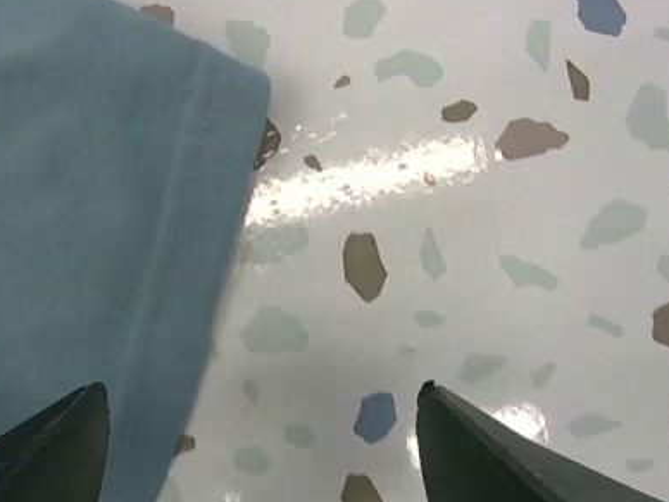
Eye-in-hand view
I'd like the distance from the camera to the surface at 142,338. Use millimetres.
188 mm
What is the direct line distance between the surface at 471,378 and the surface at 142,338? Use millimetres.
98 mm
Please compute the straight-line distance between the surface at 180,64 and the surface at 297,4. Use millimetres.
45 mm
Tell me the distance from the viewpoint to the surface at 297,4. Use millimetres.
208 mm
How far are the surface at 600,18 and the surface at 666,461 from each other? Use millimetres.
133 mm
